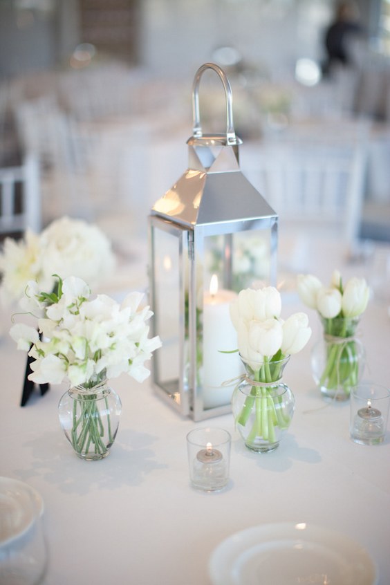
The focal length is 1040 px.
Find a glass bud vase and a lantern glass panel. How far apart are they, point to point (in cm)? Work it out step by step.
Glass bud vase: pixel (263, 404), depth: about 110.9 cm
Lantern glass panel: pixel (167, 310), depth: about 128.9 cm
Offset across the image: about 14.4 cm
Depth offset = 128.9 - 110.9 = 18.0 cm
Distance = sqrt(offset across the image^2 + depth offset^2) = sqrt(14.4^2 + 18.0^2) = 23.1 cm
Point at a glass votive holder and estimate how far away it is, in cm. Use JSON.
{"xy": [209, 458], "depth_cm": 107.2}
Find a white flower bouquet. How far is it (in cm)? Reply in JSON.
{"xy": [85, 347], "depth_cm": 104.8}
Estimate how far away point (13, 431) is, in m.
1.193
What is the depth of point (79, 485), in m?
1.088
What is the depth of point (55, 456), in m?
1.141
